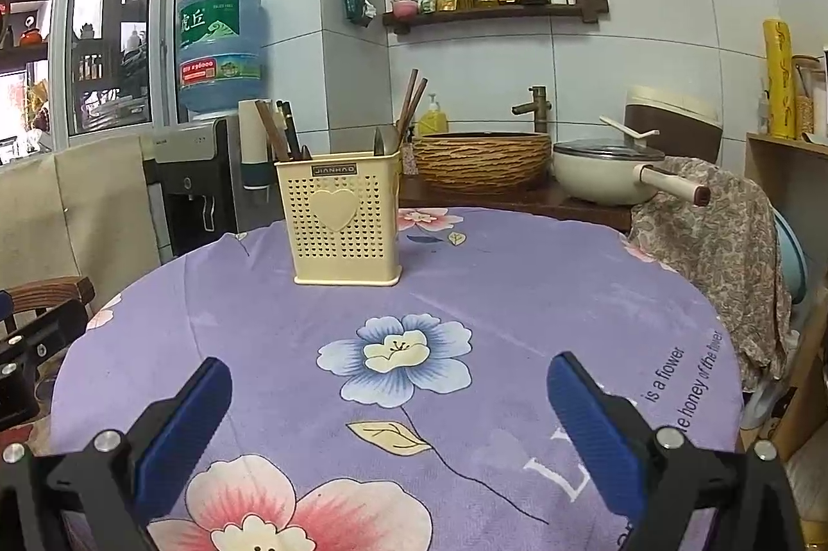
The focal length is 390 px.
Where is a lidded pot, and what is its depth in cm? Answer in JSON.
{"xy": [608, 178], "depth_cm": 72.5}
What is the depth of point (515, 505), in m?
0.166
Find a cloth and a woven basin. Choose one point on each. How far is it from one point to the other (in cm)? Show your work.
Cloth: at (455, 324), depth ~ 36.8 cm
Woven basin: at (480, 162), depth ~ 89.4 cm
Difference across the image ~ 31.1 cm
Depth difference = 89.4 - 36.8 = 52.6 cm
Distance = sqrt(difference across the image**2 + depth difference**2) = sqrt(31.1**2 + 52.6**2) = 61.1 cm
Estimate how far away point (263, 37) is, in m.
1.076
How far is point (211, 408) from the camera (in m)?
0.095
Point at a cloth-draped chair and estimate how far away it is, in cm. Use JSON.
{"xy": [711, 255], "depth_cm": 64.4}
